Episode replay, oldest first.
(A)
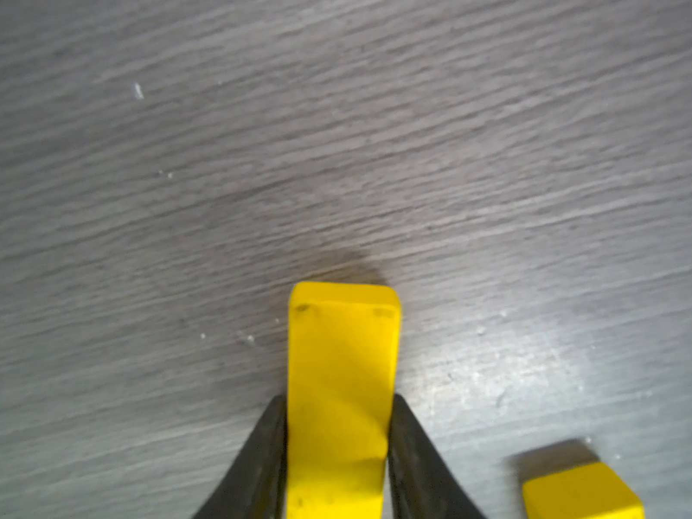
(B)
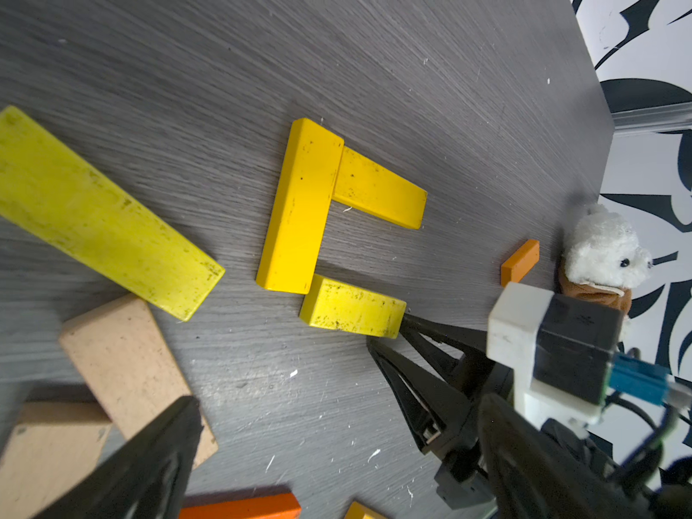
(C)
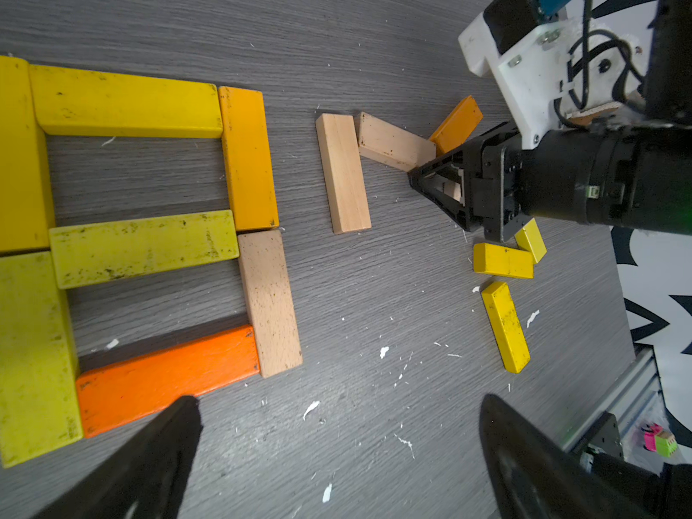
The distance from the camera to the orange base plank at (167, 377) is 16.0 cm.
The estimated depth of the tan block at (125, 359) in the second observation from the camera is 11.8 cm.
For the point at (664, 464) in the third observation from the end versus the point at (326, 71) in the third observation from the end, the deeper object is the point at (664, 464) in the third observation from the end.
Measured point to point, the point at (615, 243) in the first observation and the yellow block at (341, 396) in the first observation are 9.1 cm apart.
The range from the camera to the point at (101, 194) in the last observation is 16.0 cm.
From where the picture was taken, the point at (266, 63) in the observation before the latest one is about 14.8 cm away.
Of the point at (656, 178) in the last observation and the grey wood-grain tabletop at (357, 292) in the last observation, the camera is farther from the grey wood-grain tabletop at (357, 292) in the last observation.
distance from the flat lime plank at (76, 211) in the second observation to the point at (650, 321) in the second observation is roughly 89.9 cm
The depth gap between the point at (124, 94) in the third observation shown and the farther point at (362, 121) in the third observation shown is 8.7 cm.
